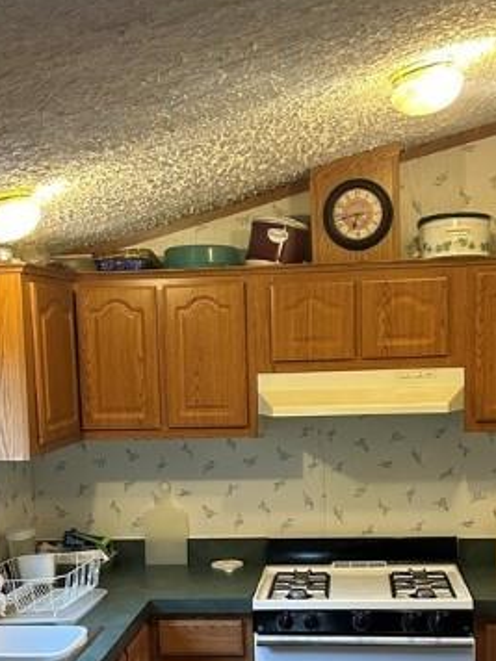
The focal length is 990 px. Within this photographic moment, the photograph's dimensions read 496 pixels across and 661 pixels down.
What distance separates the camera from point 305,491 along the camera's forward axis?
399 cm

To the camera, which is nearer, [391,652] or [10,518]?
[391,652]

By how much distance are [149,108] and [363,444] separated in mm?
1985

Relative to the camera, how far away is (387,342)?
365cm

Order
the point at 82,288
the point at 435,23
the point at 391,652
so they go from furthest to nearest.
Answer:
1. the point at 82,288
2. the point at 391,652
3. the point at 435,23

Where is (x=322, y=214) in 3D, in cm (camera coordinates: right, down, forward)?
(27, -42, 375)

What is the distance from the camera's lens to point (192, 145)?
2.89 metres

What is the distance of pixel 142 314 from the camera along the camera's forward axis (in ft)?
12.5

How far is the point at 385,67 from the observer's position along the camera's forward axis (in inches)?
102

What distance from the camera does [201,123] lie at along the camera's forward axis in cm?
266

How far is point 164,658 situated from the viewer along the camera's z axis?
134 inches

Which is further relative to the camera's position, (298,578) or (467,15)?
(298,578)

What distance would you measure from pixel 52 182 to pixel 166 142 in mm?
352

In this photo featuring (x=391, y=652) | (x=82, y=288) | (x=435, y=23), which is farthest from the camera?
(x=82, y=288)

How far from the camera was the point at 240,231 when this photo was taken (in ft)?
13.2

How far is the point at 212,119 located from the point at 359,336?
1262 millimetres

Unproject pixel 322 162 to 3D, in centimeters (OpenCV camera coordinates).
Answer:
(27, -59, 370)

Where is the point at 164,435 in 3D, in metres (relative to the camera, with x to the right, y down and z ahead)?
(-0.32, 0.41, 3.80)

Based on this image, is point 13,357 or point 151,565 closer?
point 13,357

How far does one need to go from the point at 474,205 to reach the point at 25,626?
7.47ft

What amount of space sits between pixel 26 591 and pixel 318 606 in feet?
3.35

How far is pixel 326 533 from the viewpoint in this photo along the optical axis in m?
3.98

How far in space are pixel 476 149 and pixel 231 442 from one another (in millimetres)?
1476
